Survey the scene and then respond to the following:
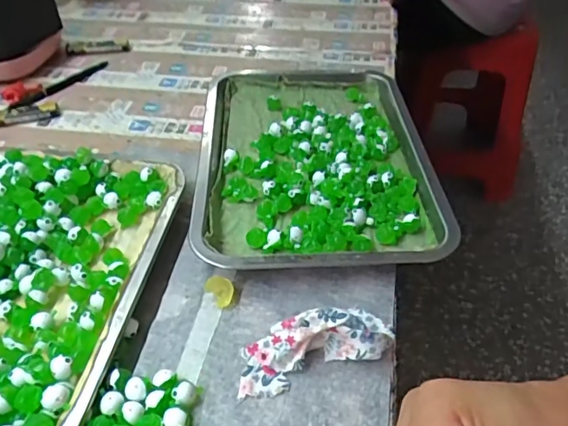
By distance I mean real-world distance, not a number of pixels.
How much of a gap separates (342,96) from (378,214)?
18.4cm

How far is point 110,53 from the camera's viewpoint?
0.657 m

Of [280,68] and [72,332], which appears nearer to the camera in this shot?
[72,332]

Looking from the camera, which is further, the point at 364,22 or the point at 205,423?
the point at 364,22

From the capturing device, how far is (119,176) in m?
0.469

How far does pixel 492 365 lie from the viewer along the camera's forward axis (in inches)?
41.12

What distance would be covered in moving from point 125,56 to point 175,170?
0.267m

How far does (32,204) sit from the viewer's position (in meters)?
0.422

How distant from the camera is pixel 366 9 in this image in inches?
26.58

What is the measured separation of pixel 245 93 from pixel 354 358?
0.337 m

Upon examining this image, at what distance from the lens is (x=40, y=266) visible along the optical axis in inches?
15.77

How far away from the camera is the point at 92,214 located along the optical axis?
0.452 metres

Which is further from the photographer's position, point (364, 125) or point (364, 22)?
point (364, 22)

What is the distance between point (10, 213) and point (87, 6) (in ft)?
1.578

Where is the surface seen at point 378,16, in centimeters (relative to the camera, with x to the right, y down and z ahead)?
(12.0, -24.9, 65.2)

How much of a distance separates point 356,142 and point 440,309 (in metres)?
0.767

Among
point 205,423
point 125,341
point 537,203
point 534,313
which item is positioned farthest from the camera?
point 537,203

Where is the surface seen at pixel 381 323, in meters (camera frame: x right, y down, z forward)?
(0.069, 0.078, 0.363)

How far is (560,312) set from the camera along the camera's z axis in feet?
3.738

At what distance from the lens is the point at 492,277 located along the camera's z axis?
3.934ft

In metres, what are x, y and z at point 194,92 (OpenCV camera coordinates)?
(-0.101, -0.137, 0.590)

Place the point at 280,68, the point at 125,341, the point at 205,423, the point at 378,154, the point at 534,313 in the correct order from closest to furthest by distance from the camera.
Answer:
the point at 205,423 → the point at 125,341 → the point at 378,154 → the point at 280,68 → the point at 534,313

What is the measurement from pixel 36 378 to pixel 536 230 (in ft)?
3.976
